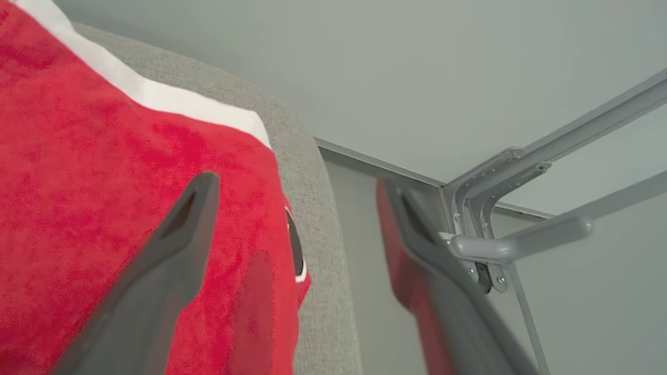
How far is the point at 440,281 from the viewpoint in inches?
2.94

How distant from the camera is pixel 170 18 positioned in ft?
1.674

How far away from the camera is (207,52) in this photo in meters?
0.555

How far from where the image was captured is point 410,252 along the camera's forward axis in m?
0.081

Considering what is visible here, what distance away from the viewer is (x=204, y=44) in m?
0.549

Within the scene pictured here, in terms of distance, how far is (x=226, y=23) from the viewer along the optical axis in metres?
0.525

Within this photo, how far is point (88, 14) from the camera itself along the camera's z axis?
0.487 m
